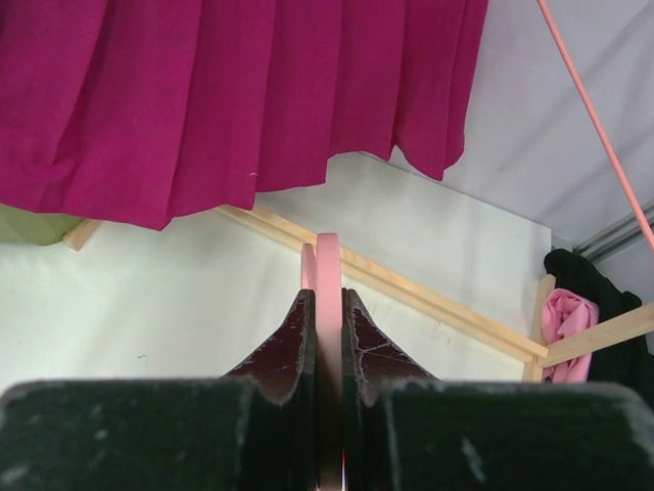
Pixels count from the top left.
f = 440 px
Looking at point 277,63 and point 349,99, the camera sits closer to point 277,63.
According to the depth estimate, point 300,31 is 0.346 m from the camera.
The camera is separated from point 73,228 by 0.524 m.
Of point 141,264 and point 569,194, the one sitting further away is point 569,194.
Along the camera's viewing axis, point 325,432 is 0.085 m out.
